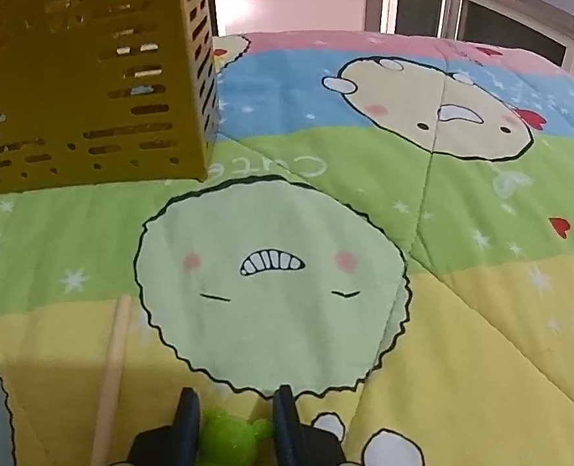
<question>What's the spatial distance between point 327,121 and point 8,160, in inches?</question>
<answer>Straight line: 7.8 inches.</answer>
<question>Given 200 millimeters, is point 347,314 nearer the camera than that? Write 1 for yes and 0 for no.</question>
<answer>1</answer>
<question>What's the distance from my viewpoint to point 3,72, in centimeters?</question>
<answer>The depth is 15.8 centimeters.</answer>
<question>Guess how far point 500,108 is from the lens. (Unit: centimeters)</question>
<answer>Approximately 27.5 centimeters.</answer>
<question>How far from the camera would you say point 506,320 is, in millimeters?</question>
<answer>The depth is 148 millimeters.</answer>
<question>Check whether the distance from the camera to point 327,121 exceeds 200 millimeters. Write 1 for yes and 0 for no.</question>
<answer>1</answer>
